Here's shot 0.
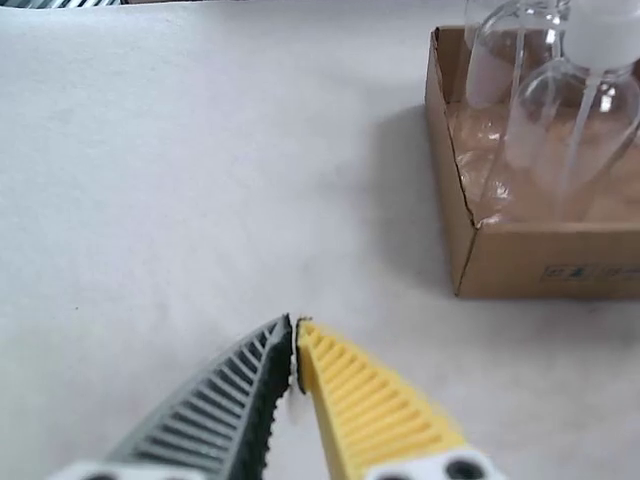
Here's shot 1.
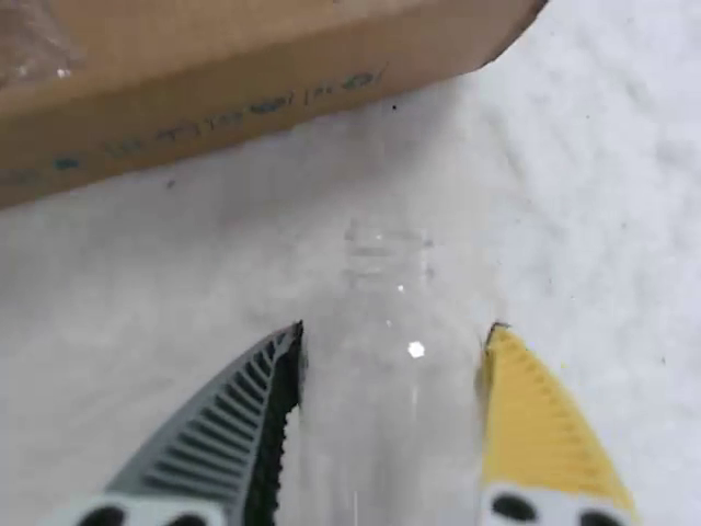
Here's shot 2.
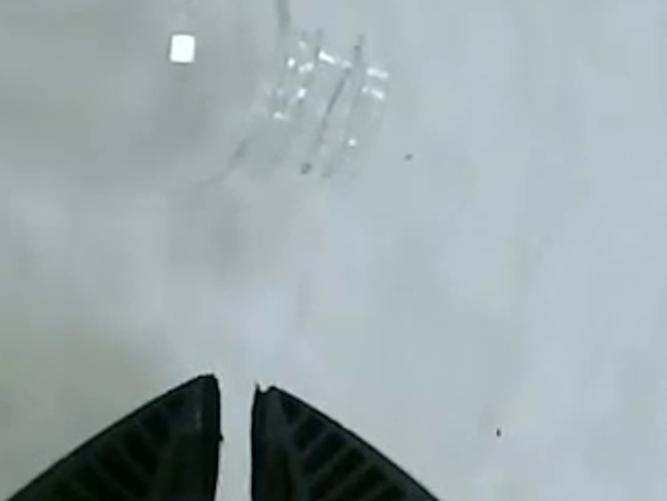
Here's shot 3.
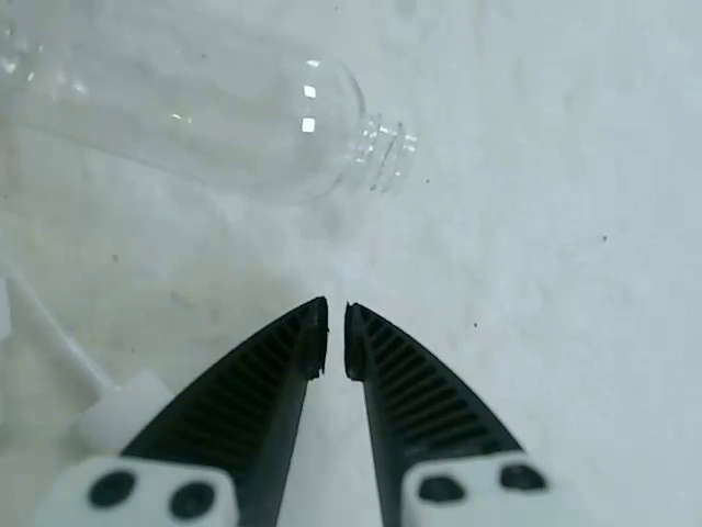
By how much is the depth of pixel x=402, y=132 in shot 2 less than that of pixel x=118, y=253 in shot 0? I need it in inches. 3.2
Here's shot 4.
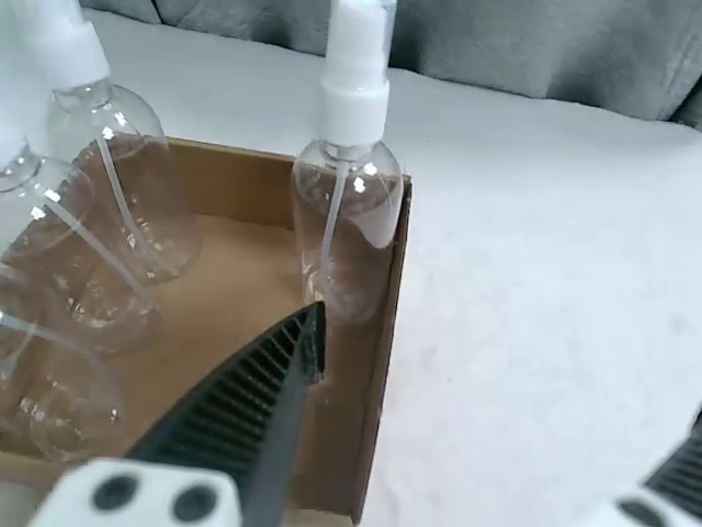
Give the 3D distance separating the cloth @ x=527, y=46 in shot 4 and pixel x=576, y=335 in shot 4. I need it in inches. 7.5
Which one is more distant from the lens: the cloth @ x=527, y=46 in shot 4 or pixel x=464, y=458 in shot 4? cloth @ x=527, y=46 in shot 4
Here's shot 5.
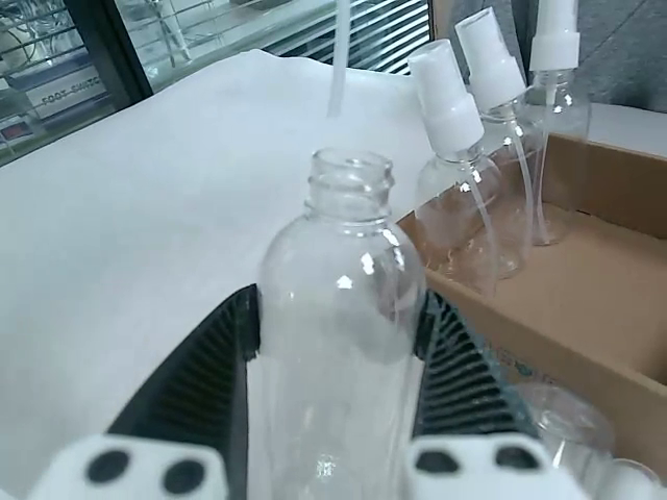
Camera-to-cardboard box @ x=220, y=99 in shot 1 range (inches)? 4.2
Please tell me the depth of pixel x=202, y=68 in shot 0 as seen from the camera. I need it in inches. 13.5
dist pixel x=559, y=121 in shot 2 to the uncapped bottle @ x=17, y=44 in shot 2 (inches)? 3.7
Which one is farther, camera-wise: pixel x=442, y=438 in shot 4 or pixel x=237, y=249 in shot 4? pixel x=237, y=249 in shot 4
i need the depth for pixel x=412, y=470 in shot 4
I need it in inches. 8.3
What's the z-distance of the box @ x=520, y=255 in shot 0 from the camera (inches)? 6.9
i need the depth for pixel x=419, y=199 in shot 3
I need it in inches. 6.4
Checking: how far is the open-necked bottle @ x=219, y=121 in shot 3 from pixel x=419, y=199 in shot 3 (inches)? 2.7
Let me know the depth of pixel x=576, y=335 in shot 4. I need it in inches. 10.1
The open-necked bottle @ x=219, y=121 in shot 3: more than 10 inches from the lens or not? No.
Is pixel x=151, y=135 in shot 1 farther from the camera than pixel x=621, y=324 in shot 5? No.
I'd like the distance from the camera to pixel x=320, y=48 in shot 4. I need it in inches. 14.3
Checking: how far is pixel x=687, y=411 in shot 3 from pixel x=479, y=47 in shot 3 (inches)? 5.6
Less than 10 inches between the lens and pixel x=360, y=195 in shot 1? Yes.
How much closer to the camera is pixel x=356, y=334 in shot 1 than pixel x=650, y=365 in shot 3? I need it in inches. 0.9
